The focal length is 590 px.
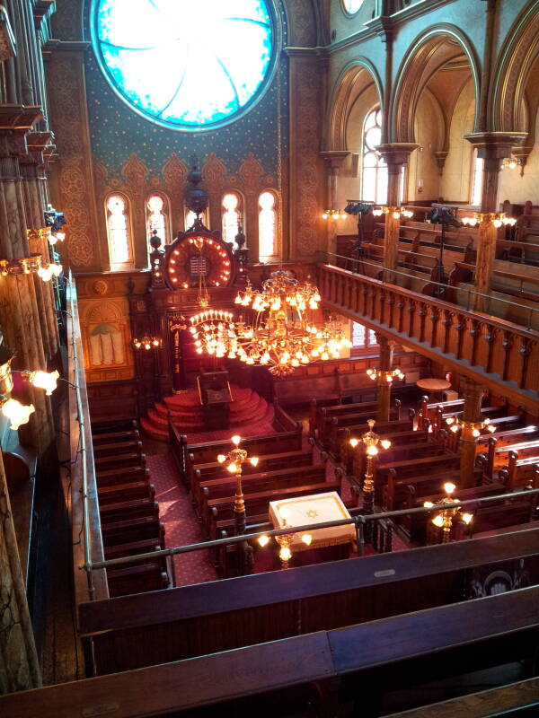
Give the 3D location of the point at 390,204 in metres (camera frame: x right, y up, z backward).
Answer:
(3.39, 4.35, -16.70)

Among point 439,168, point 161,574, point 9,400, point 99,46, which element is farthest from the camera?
point 439,168

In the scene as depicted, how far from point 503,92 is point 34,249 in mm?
9903

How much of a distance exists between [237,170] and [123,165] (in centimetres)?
385

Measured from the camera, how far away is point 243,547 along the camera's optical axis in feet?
35.9

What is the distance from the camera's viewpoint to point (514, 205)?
772 inches

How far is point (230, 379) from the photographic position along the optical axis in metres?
21.5

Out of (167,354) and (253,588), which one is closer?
(253,588)

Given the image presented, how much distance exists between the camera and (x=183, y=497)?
1523 centimetres

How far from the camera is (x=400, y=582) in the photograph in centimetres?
530

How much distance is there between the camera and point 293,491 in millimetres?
13109

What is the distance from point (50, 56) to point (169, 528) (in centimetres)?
1424

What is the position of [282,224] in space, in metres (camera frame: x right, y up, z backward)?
(0.47, 4.84, -21.44)

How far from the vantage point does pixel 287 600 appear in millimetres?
4793

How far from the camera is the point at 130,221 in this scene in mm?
20109

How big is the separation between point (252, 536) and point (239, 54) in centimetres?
1883

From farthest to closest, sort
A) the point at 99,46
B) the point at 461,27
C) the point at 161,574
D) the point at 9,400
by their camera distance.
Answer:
the point at 99,46, the point at 461,27, the point at 161,574, the point at 9,400

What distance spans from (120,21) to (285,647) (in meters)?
20.0

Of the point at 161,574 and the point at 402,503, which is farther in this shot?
the point at 402,503

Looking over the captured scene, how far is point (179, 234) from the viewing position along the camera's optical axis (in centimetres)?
1931

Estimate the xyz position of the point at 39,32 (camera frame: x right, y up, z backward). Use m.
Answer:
(-5.94, 8.42, -15.34)

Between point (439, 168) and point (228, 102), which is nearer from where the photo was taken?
point (228, 102)

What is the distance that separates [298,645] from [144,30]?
20080 millimetres
